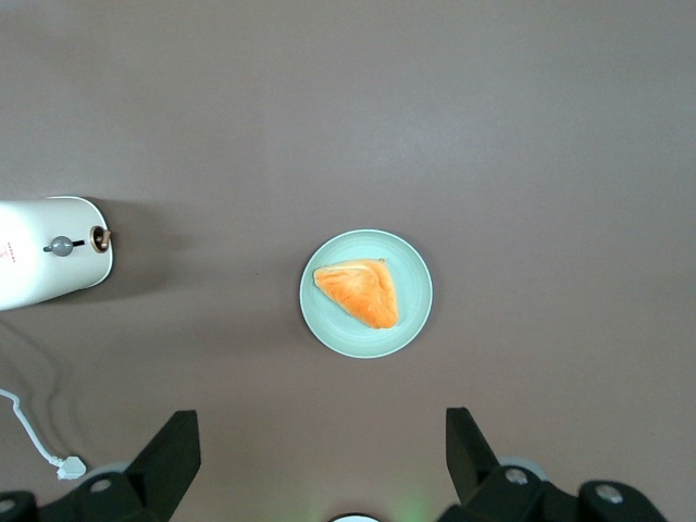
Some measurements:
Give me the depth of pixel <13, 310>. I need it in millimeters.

647 mm

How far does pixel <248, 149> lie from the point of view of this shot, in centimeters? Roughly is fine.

61 cm

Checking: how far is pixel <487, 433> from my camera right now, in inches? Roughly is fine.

27 in

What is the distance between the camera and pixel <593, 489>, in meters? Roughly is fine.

0.09 m

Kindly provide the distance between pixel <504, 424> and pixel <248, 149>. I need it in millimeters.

599 mm

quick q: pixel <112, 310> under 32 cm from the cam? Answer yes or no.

no

